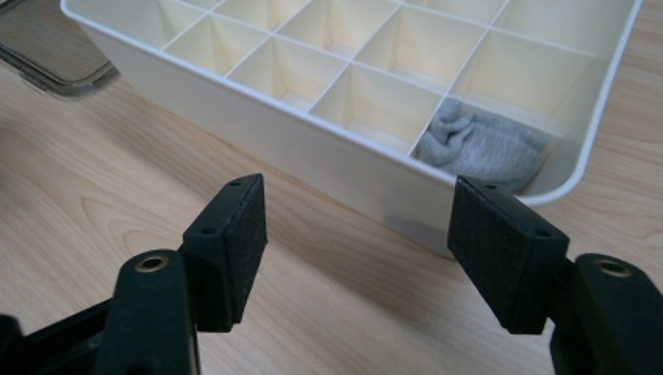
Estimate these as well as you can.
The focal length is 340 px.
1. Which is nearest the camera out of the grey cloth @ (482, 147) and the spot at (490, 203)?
The spot at (490, 203).
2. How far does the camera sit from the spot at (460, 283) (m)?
0.172 m.
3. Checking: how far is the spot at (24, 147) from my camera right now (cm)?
25.1 cm.
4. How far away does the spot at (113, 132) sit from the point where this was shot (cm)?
25.0 cm.
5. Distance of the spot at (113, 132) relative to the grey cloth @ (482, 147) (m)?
0.250 m.
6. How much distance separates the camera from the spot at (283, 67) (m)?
0.230 m.
